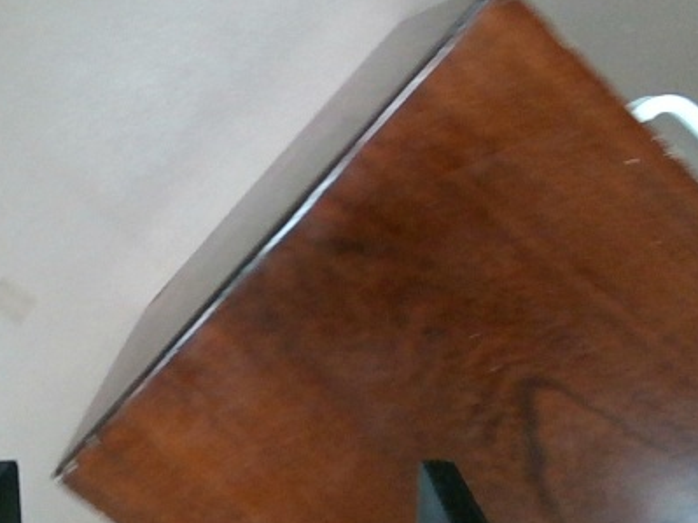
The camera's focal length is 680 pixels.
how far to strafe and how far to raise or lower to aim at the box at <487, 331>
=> 9.6 centimeters right / 1.5 centimeters up
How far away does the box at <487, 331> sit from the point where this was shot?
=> 26.0 centimeters
